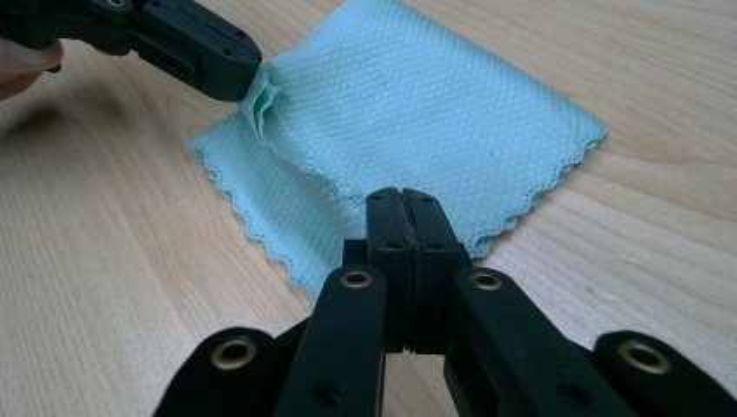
Operator: How do the spot at pixel column 79, row 63 and the cloth near column 418, row 113 compare, which is closer to the camera?
Robot: The cloth near column 418, row 113, I think.
Operator: What distance is the spot at pixel column 275, row 21 from the camera at in m? A rough figure will do.
Robot: It's roughly 0.23 meters from the lens.
Operator: what's the real distance the cloth near column 418, row 113 to the spot at pixel column 202, row 70
I need it in m. A rough figure will do.
Robot: Estimated: 0.08 meters.
Operator: how far away is the spot at pixel column 33, row 355 from the camera in this shot
I need it in m. A rough figure will do.
Robot: 0.13 meters.
Operator: Which one is less deep in the scene, the spot at pixel column 202, row 70 or the spot at pixel column 713, row 268?
Robot: It looks like the spot at pixel column 713, row 268 is nearer.
Operator: How far is it from the spot at pixel column 79, row 63 over to the spot at pixel column 33, row 355 in m? A rough figure will do.
Robot: Around 0.19 meters, point to point.
Operator: Depth to the spot at pixel column 710, row 157, please. I need it in m. A rough figure will do.
Robot: Somewhere near 0.13 meters.
